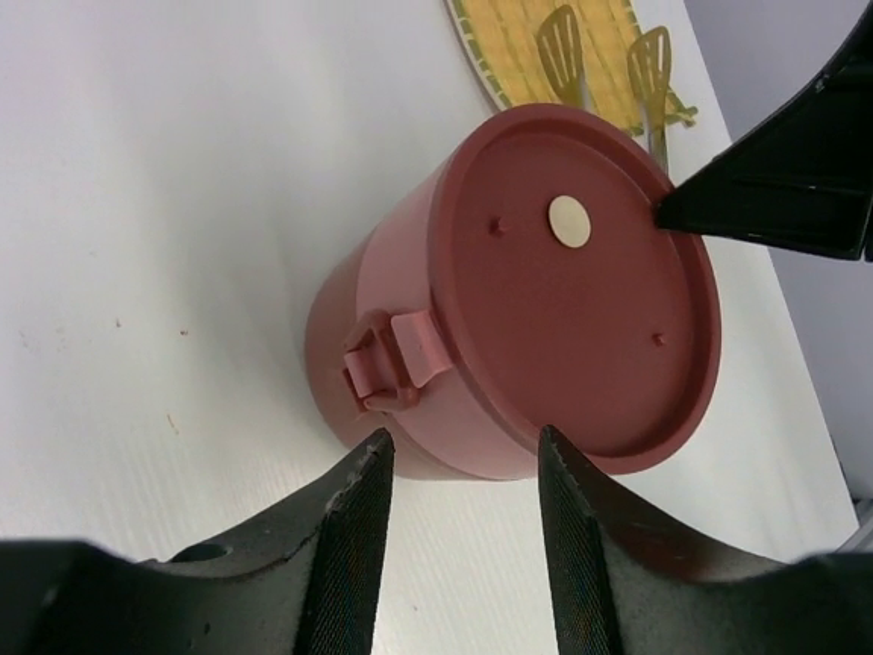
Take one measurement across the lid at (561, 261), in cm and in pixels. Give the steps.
Actual span ≈ 14.0 cm
Endpoints: (499, 114), (648, 466)
Span in the image = √((648 − 499)² + (466 − 114)²) = 382 px
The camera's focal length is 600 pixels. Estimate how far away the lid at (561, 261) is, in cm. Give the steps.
Distance from the camera = focal length × actual span ÷ span in the image = 600 × 14.0 ÷ 382 = 22.0 cm
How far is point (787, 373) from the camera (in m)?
0.590
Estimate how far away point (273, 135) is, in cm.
34.2
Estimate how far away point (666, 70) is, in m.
0.490
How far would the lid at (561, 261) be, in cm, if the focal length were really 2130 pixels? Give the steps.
Distance from the camera = focal length × actual span ÷ span in the image = 2130 × 14.0 ÷ 382 = 78.1 cm
